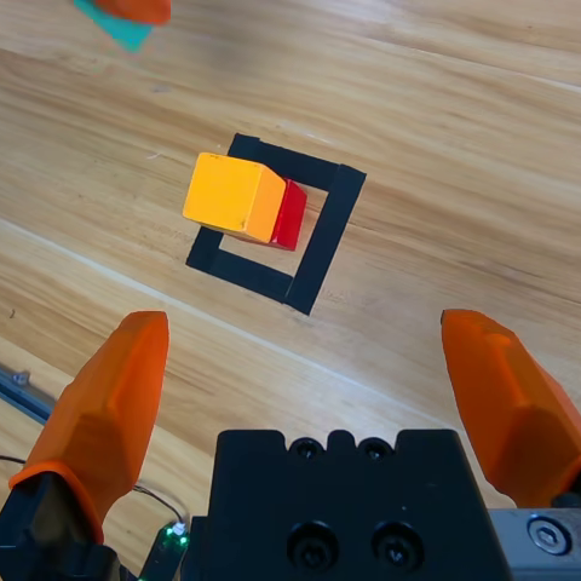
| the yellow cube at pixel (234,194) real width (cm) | 5.2 |
